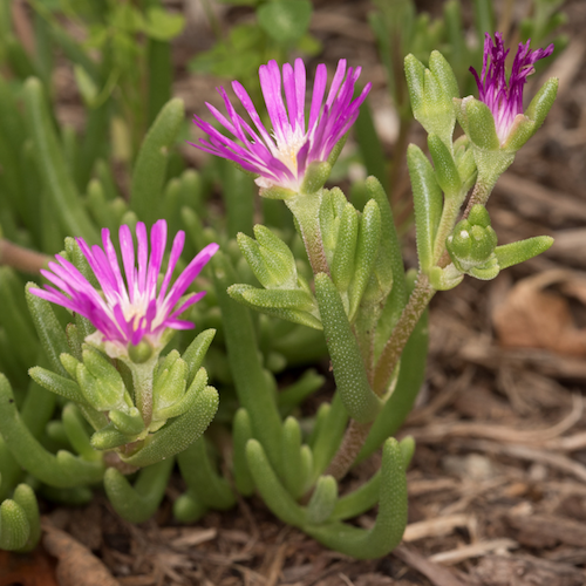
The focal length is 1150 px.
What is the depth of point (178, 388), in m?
0.121
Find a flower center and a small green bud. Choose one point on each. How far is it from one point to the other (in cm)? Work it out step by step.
Flower center: pixel (291, 148), depth ≈ 12.2 cm
Small green bud: pixel (433, 95), depth ≈ 12.4 cm
Gap across the image ≈ 1.7 cm
Depth gap = 12.4 − 12.2 = 0.2 cm
Distance = √(gap across the image² + depth gap²) = √(1.7² + 0.2²) = 1.7 cm
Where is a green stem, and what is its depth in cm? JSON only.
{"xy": [402, 332], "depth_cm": 13.3}
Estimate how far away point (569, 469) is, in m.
0.179
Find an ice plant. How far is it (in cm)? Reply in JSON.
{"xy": [131, 294], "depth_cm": 11.8}
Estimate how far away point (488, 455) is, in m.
0.183
